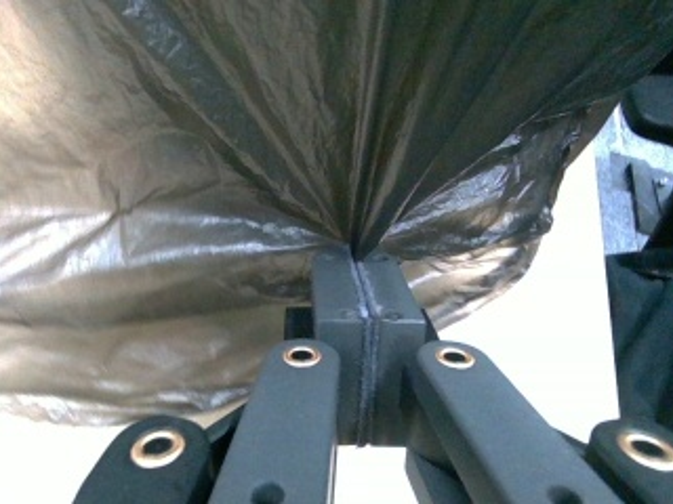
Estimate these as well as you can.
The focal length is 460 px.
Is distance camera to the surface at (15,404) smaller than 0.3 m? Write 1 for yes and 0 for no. 1
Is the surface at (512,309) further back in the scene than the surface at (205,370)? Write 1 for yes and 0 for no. 1
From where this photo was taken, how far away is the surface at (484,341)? Roughly 0.228 m.
